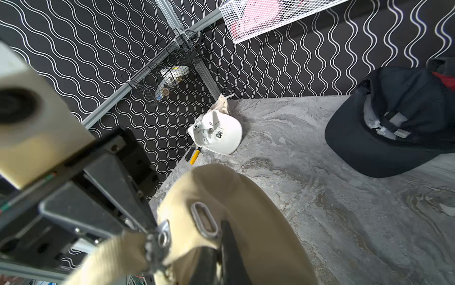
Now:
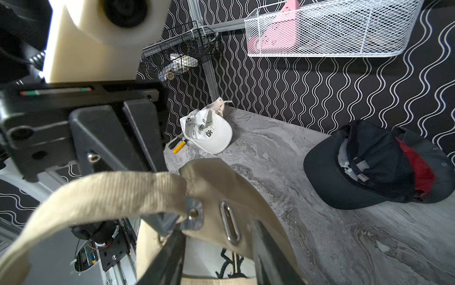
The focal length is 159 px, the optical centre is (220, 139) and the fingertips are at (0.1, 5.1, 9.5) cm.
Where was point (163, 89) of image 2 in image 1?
[125, 132]
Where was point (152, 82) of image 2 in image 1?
[112, 132]
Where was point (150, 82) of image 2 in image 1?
[110, 133]
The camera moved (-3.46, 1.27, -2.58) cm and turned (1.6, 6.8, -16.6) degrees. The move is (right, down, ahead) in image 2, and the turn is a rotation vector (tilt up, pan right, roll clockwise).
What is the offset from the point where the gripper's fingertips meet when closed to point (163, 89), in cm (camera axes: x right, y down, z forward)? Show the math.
In image 1: (125, 132)
Lens distortion: small
With the camera's turn undone = (125, 132) rotated by (-1.6, -6.8, 16.6) degrees = (104, 104)
Shift in x = 104 - 163 = -59 px
Pixels from centre = 104 - 220 = -116 px
Depth = (focal length · move right - pixels from centre · move ahead) / shift = (159 · (-3.46) - (-116) · (-2.58)) / (-59) = (-550.14 - 299.28) / (-59) = -849.42 / (-59) = 14.4 cm
Right of the camera ≈ -5.2 cm
Down from the camera ≈ -4.2 cm
From the fingertips = (right, down, depth) - fingertips = (-5.2, -4.2, 14.4) - (0.1, 5.1, 9.5) = (-5.3, -9.3, 4.9) cm
Between the fingers? no
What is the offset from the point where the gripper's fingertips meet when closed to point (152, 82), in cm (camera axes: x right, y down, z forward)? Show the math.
In image 1: (112, 132)
Lens distortion: small
With the camera's turn undone = (112, 132) rotated by (-1.6, -6.8, 16.6) degrees = (89, 100)
Shift in x = 89 - 152 = -63 px
Pixels from centre = 89 - 220 = -131 px
Depth = (focal length · move right - pixels from centre · move ahead) / shift = (159 · (-3.46) - (-131) · (-2.58)) / (-63) = (-550.14 - 337.98) / (-63) = -888.12 / (-63) = 14.1 cm
Right of the camera ≈ -6.1 cm
Down from the camera ≈ -4.7 cm
From the fingertips = (right, down, depth) - fingertips = (-6.1, -4.7, 14.1) - (0.1, 5.1, 9.5) = (-6.2, -9.8, 4.6) cm
Between the fingers? no
